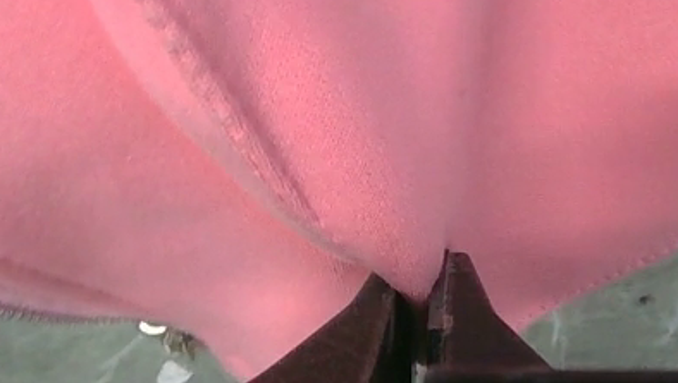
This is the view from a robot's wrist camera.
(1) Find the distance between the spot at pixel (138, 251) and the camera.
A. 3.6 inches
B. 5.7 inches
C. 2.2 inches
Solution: B
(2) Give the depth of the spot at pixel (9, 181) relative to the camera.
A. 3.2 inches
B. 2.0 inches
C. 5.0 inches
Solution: C
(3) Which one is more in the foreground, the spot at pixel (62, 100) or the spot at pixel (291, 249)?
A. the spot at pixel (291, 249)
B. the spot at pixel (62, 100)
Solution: B
